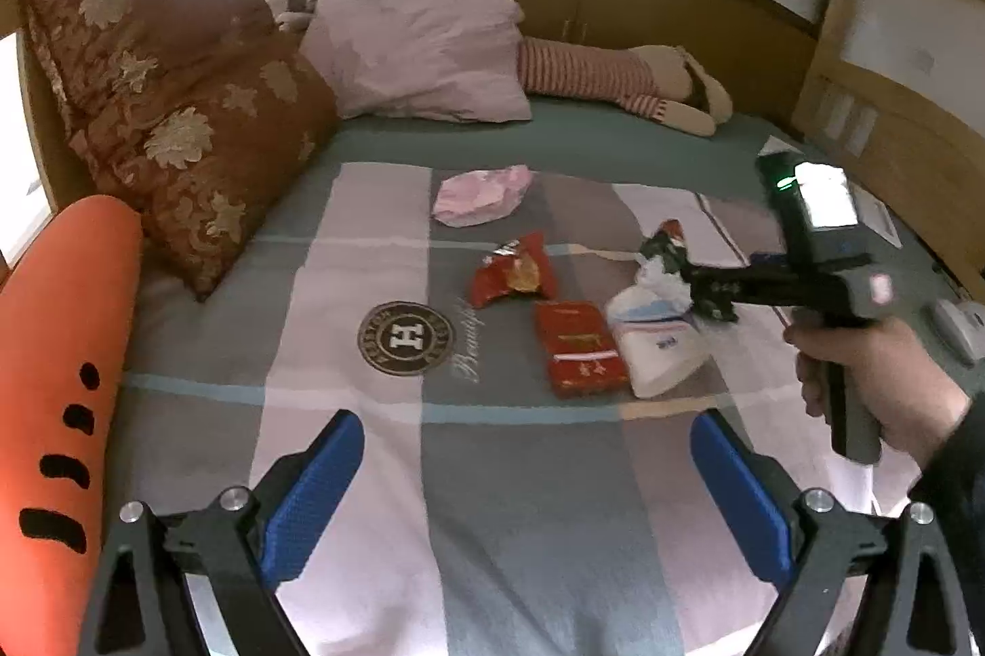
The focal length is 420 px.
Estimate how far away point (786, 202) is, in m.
0.231
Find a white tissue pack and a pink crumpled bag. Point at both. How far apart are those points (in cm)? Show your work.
White tissue pack: pixel (655, 347), depth ≈ 32.9 cm
Pink crumpled bag: pixel (482, 195), depth ≈ 45.8 cm
Gap across the image ≈ 22.0 cm
Depth gap = 45.8 - 32.9 = 12.9 cm
Total distance = √(gap across the image² + depth gap²) = √(22.0² + 12.9²) = 25.5 cm
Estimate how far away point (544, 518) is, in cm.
24.8
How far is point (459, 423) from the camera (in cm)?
29.3
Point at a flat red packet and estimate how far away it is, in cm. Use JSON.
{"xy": [580, 347], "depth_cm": 34.0}
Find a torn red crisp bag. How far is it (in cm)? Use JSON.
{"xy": [516, 273], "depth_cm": 39.2}
